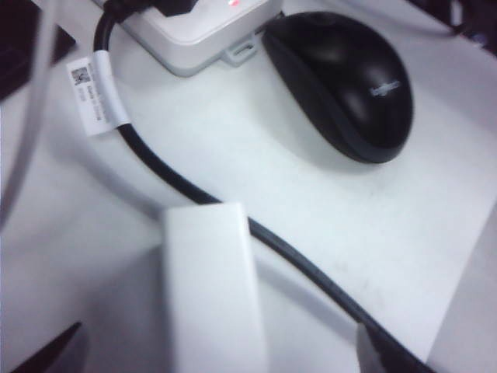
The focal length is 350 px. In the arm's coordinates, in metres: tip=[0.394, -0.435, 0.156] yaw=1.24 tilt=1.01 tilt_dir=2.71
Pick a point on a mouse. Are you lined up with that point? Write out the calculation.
Mouse: pixel (342, 81)
Going straight down, the gripper lands at: (208, 346)
Error right in the picture ~ 0.056 m
Error up in the picture ~ 0.123 m
Picture right, in the arm's axes = (cos(yaw), sin(yaw)) = (cos(1.24), sin(1.24)) = (0.325, 0.946)
Picture up, in the arm's axes = (-sin(yaw), cos(yaw)) = (-0.946, 0.325)
Move = error right * picture right + error up * picture up = 0.056 * (0.325, 0.946) + 0.123 * (-0.946, 0.325) = (-0.098, 0.093) m
New position = tip + move = (0.394, -0.435) + (-0.098, 0.093) = (0.296, -0.342) m
Distance to move = sqrt((-0.098)**2 + 0.093**2) = 0.135 m
Lined up (within 0.02 m)? 0.135 >= 0.02, so no
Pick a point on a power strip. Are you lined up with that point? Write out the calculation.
Power strip: pixel (193, 31)
Going straight down, the gripper lands at: (208, 346)
Error right in the picture ~ -0.022 m
Error up in the picture ~ 0.145 m
Picture right, in the arm's axes = (cos(yaw), sin(yaw)) = (cos(1.24), sin(1.24)) = (0.325, 0.946)
Picture up, in the arm's axes = (-sin(yaw), cos(yaw)) = (-0.946, 0.325)
Move = error right * picture right + error up * picture up = -0.022 * (0.325, 0.946) + 0.145 * (-0.946, 0.325) = (-0.144, 0.026) m
New position = tip + move = (0.394, -0.435) + (-0.144, 0.026) = (0.250, -0.409) m
Distance to move = sqrt((-0.144)**2 + 0.026**2) = 0.146 m
Lined up (within 0.02 m)? 0.146 >= 0.02, so no
